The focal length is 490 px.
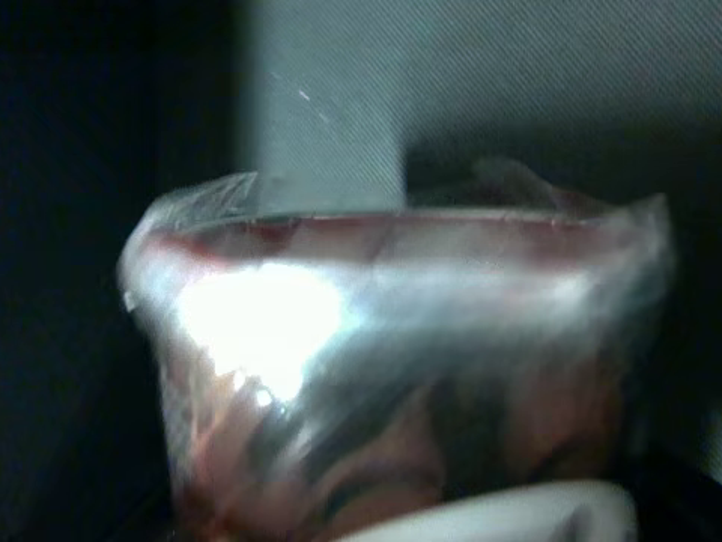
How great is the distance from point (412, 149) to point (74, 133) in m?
0.080

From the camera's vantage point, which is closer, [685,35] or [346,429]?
[346,429]

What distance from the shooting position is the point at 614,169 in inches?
3.92

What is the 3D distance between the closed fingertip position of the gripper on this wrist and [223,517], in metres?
0.039

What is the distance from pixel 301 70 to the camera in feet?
0.403

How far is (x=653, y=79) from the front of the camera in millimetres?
94

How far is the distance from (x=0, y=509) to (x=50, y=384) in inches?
1.11

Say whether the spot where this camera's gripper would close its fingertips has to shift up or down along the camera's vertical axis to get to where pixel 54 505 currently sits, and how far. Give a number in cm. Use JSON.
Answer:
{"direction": "down", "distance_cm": 2.4}

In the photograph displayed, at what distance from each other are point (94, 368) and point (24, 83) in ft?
0.227

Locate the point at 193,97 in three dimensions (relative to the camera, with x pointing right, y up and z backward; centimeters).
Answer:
(-4.5, 4.7, -13.6)

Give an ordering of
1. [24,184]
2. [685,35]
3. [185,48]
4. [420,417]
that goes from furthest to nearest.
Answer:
[185,48]
[24,184]
[685,35]
[420,417]

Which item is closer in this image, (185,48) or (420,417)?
(420,417)

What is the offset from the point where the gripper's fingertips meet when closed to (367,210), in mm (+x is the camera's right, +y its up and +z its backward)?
(-6, 50, -28)

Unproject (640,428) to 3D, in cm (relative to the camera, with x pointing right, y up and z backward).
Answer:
(6.4, -3.6, -10.6)

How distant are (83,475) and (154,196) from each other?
0.076m

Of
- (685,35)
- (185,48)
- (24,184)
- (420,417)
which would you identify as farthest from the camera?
(185,48)

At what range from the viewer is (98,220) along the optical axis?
0.424 feet

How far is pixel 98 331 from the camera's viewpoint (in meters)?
0.133

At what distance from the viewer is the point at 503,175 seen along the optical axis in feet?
0.355

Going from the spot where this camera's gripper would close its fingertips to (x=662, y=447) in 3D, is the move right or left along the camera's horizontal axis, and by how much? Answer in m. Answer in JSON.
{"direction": "right", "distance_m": 0.060}

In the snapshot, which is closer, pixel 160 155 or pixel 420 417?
pixel 420 417

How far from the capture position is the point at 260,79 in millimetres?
127

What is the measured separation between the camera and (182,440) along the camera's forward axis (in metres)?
0.073

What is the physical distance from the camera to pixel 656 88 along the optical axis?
9.4 centimetres

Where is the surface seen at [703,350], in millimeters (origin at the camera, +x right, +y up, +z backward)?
(74, -17, -98)

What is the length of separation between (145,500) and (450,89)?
9.7 centimetres
